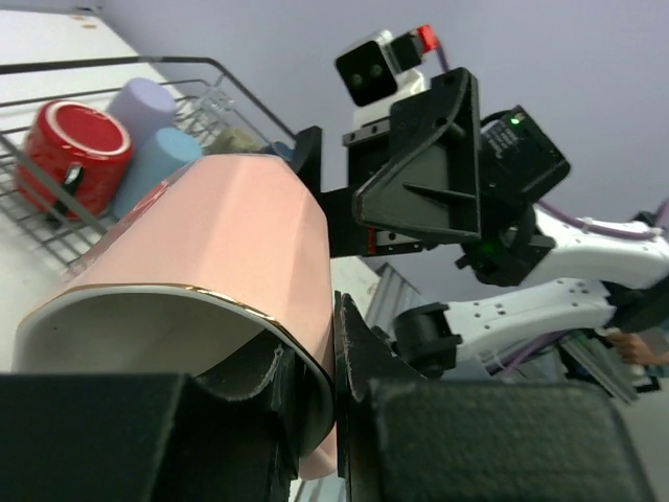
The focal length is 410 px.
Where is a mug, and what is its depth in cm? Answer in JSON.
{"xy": [216, 260], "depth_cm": 10.2}
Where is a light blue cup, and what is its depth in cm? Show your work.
Location: (170, 149)
Endpoints: (117, 191), (189, 136)
Size in pixels = sqrt((189 - 117)^2 + (191 - 136)^2) = 91 px
Actual size ≈ 9.9 cm
Depth = focal length * actual size / size in pixels = 410 * 9.9 / 91 = 44.6 cm
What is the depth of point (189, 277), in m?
0.095
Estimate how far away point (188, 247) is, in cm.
10.5
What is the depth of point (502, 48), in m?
0.622
